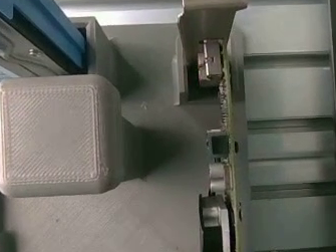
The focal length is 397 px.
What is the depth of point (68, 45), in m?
0.173
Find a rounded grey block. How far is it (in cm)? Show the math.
Position in the image: (57, 136)
Edge pixels: (55, 77), (61, 195)
Apparent size = sqrt((61 - 55)**2 + (195 - 77)**2) = 118 px
True size ~ 2.8 cm
Depth = focal length * true size / apparent size = 397 * 2.8 / 118 = 9.4 cm
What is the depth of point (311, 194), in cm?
24.1
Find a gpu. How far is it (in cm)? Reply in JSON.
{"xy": [218, 219], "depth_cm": 16.0}
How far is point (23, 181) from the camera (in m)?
0.092
